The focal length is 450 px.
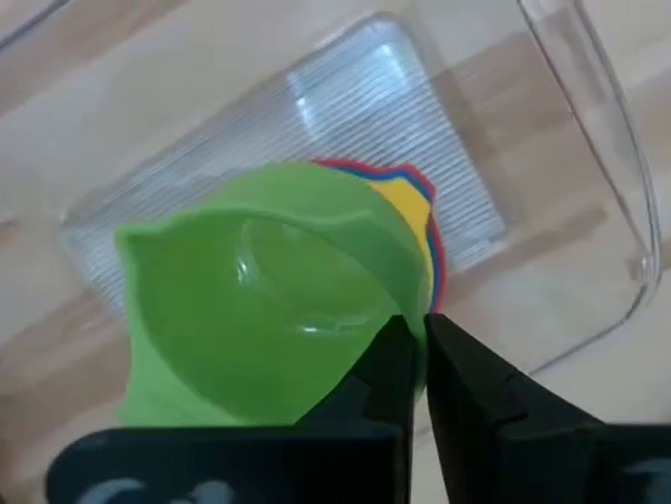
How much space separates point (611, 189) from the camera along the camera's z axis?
0.678ft

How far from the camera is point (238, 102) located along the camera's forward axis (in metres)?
0.23

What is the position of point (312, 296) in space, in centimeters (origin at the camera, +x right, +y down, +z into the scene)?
(-0.7, 1.4, 14.2)

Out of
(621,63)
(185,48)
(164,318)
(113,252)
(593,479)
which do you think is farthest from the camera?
(113,252)

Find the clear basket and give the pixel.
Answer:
(624,184)

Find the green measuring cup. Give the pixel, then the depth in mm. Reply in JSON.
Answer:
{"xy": [262, 308], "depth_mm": 143}

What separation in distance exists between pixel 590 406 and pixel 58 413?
29.5 cm

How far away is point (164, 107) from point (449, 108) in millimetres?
140

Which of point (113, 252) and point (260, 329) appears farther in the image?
point (113, 252)

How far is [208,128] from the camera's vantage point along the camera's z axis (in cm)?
23.1

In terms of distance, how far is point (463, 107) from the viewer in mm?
211

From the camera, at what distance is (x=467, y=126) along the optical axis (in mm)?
212

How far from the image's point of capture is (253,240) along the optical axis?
5.52 inches

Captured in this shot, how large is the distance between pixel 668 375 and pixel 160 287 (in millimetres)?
242

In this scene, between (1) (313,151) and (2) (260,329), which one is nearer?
(2) (260,329)

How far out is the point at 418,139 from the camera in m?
0.22

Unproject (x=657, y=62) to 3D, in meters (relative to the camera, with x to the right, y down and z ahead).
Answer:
(0.148, -0.088, 0.195)

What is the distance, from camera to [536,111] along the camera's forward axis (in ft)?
0.68

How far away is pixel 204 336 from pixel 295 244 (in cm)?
3.7
